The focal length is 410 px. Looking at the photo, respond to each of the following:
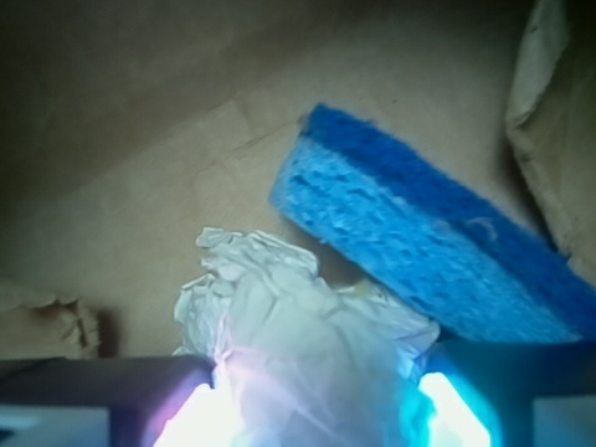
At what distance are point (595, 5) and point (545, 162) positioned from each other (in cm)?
4.4

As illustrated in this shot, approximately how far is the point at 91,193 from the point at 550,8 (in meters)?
0.10

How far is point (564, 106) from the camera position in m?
0.09

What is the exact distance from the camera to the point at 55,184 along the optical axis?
0.314ft

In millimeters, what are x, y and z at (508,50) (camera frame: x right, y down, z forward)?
(51, -42, 96)

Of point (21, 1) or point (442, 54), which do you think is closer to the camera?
point (21, 1)

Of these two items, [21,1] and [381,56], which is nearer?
[21,1]

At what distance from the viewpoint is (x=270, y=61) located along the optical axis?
9.8 cm

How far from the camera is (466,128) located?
3.69 inches

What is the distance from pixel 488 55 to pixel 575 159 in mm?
32

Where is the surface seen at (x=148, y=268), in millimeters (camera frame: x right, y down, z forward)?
(-34, 10, 93)

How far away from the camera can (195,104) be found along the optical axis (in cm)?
9.7

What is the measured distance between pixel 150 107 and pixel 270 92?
1.10 inches

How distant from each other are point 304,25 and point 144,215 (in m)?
0.06

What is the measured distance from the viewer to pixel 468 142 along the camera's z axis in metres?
0.09

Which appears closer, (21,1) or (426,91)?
(21,1)

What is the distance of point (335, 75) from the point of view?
0.323 feet

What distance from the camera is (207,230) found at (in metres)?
0.09

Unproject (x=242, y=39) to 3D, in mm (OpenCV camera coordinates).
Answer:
(-13, -43, 95)

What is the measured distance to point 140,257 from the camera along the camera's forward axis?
9.3cm

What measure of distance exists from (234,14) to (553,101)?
0.07 metres
